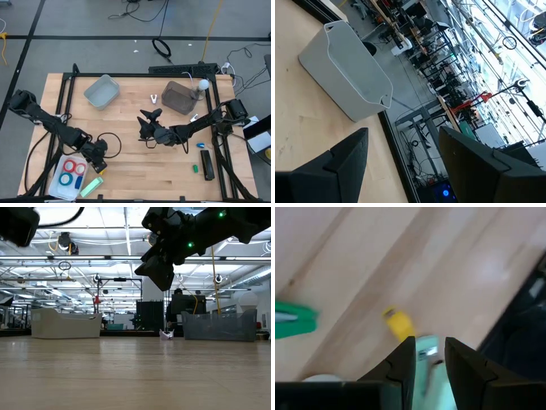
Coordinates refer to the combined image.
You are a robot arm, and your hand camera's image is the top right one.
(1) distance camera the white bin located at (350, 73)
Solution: Around 46.5 centimetres.
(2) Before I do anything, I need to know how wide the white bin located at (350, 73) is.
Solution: Around 18.4 centimetres.
